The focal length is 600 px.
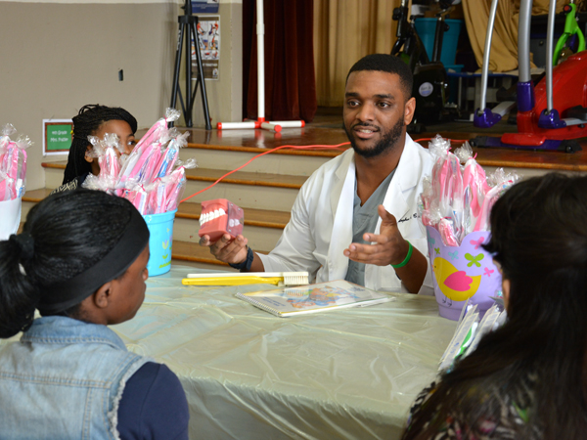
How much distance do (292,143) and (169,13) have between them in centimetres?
173

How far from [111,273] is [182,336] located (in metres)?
0.43

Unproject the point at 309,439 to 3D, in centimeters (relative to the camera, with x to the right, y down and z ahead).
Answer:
(3, 36, 98)

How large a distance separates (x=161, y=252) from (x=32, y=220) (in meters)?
0.84

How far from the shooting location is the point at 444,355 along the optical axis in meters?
1.07

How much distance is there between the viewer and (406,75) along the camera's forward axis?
193 centimetres

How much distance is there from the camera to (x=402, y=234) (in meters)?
1.78

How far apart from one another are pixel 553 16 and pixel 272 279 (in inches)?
88.7

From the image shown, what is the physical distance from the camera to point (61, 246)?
30.7 inches

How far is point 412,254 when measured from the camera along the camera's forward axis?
154 cm

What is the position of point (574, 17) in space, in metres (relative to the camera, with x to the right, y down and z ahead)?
(2.02, -1.46, 4.29)

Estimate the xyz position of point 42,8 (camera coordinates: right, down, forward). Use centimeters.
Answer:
(-151, -128, 360)

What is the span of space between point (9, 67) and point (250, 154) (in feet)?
4.86

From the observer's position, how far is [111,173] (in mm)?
1564

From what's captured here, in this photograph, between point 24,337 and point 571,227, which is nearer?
point 571,227

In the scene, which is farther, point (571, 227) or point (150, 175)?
point (150, 175)

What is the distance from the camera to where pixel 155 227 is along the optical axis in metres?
1.59

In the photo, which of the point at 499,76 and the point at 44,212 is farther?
the point at 499,76

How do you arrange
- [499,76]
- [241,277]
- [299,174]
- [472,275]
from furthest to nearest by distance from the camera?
[499,76], [299,174], [241,277], [472,275]

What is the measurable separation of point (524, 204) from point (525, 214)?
0.01m

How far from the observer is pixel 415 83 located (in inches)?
172

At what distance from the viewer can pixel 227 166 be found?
3646 mm

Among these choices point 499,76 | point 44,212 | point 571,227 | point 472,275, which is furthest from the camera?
point 499,76
